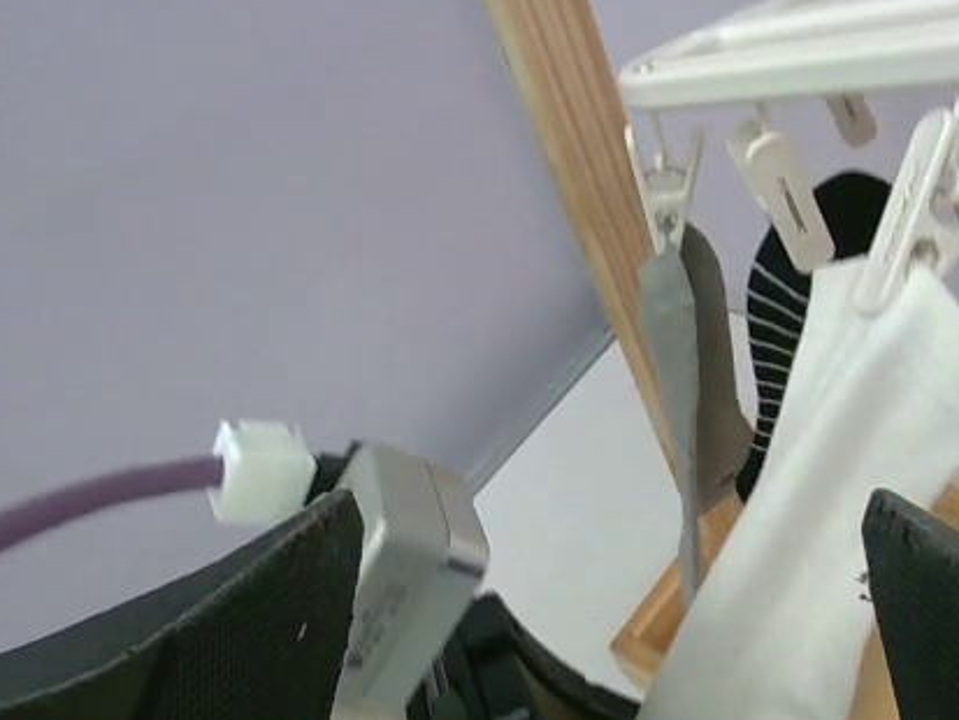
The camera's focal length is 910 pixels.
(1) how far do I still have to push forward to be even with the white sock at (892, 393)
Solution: Around 6.2 cm to go.
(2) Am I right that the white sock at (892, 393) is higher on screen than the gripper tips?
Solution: Yes.
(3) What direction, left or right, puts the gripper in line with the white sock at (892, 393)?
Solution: Right, judging by the image.
